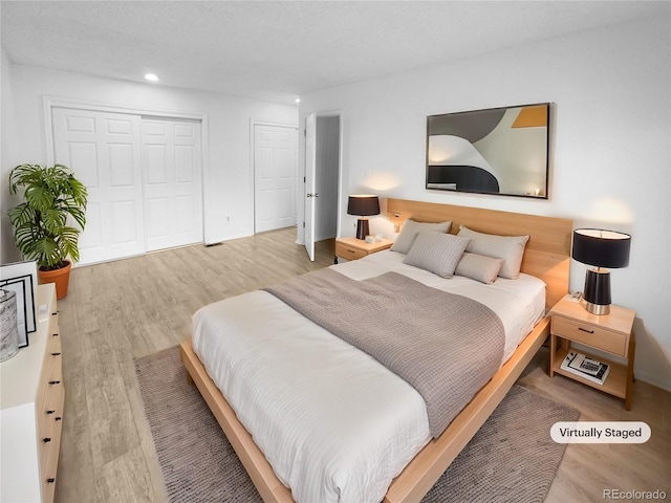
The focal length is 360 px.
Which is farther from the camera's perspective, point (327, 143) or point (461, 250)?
point (327, 143)

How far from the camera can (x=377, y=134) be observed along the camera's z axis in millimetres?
4320

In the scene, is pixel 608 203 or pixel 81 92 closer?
pixel 608 203

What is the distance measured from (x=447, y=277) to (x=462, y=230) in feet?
2.08

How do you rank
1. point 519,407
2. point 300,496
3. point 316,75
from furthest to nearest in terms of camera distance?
point 316,75 > point 519,407 > point 300,496

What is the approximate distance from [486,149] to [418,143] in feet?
2.66

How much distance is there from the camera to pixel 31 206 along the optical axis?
11.6 ft

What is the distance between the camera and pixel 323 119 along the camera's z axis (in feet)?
19.1

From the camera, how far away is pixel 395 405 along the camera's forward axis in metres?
1.49

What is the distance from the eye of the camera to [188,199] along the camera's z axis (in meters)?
5.76

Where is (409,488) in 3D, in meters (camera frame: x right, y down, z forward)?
(0.29, 0.92, 1.41)

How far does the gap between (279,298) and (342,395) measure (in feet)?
3.63

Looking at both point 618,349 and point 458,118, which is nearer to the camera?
point 618,349

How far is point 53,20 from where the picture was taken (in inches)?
110

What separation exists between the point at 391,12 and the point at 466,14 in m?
0.51

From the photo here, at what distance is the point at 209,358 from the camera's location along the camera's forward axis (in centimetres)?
211

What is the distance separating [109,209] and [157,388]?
139 inches

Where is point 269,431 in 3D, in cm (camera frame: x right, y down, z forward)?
(-27, 74, 150)

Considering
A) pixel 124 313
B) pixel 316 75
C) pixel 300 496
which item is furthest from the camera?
pixel 316 75

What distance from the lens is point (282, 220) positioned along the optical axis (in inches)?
281

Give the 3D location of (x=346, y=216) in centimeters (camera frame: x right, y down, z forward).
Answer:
(15, -49, 502)

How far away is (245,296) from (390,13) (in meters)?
2.20

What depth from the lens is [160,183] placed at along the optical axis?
5.43 m
